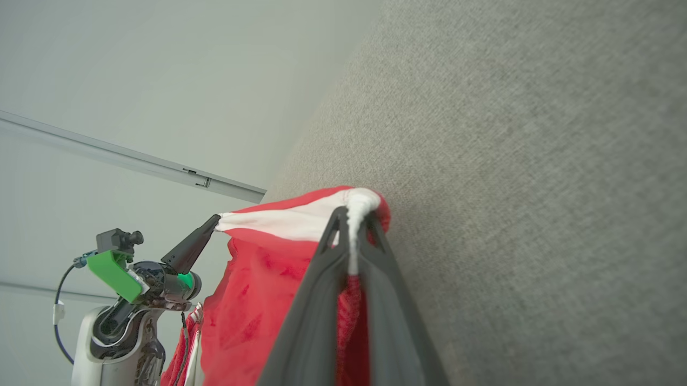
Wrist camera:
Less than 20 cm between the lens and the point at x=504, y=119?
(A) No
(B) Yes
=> B
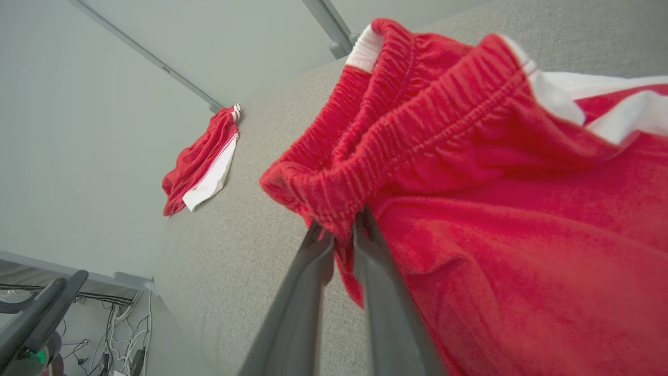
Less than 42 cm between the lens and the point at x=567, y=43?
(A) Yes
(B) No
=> A
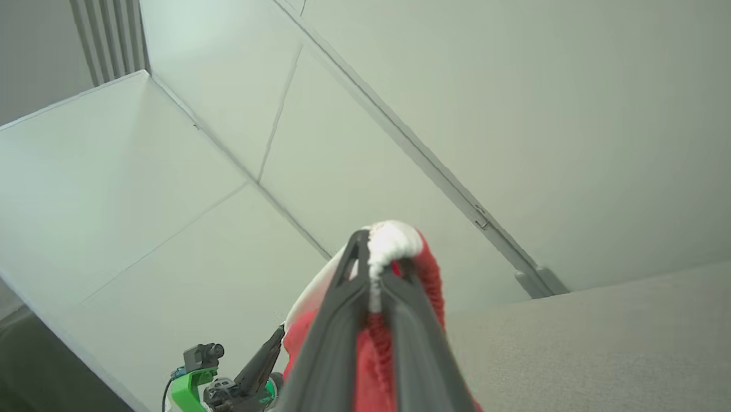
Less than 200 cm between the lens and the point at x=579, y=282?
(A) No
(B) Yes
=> B
